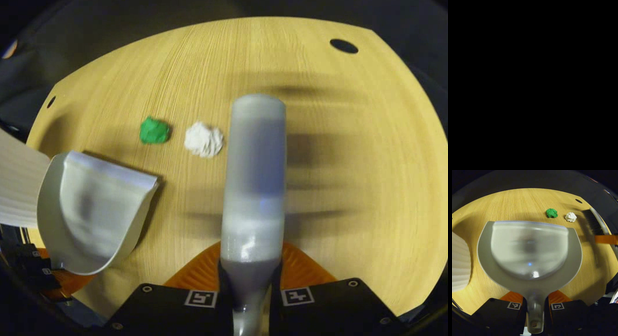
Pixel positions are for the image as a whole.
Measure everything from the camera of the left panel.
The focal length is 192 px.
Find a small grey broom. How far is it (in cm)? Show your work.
Position in the image: (255, 171)
Endpoints: (222, 230), (283, 233)
Size in pixels = √((283 - 222)² + (233 - 230)²) = 61 px
Actual size ≈ 3.3 cm
Depth = focal length × actual size / size in pixels = 192 × 3.3 / 61 = 10.4 cm
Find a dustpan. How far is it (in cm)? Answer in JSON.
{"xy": [93, 212], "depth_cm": 19.4}
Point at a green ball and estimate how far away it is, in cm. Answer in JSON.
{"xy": [154, 130], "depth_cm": 18.7}
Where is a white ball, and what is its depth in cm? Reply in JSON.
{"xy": [204, 139], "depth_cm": 17.3}
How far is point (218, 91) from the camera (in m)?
0.200
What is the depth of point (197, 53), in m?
0.223
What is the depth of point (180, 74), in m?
0.216
